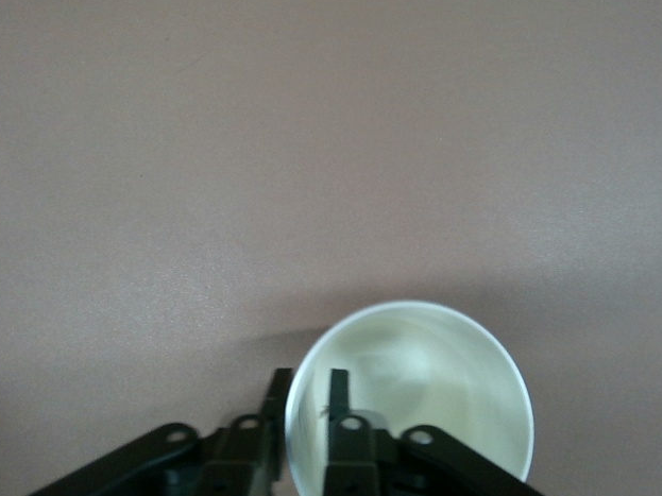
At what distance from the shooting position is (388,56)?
0.229m

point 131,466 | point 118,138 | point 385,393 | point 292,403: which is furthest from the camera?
point 118,138

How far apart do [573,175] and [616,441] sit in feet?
0.459

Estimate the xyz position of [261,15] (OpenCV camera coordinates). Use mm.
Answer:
(-38, -130, 230)

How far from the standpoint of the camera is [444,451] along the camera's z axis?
103 millimetres

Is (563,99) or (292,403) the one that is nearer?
(292,403)

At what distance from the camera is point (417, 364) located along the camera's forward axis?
0.625ft

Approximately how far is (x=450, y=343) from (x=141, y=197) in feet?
0.551

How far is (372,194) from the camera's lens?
218 millimetres

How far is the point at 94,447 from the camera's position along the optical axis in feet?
0.650

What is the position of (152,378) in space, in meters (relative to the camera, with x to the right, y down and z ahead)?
(-0.088, 0.065, 0.203)

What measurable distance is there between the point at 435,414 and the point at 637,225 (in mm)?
153

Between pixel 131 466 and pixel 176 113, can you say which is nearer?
pixel 131 466

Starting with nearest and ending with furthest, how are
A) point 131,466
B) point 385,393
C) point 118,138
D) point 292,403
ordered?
point 131,466 < point 292,403 < point 385,393 < point 118,138

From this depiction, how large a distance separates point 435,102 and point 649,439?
0.208 metres

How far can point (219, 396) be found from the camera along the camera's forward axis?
0.666ft

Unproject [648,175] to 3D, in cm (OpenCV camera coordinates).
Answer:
(17.6, -4.0, 22.4)

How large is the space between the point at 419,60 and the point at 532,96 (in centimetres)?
6.7

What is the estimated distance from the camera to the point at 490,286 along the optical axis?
214 mm

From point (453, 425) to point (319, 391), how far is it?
0.191 ft

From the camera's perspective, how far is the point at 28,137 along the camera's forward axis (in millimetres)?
217

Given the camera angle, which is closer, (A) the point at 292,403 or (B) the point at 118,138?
(A) the point at 292,403

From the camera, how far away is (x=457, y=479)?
94mm
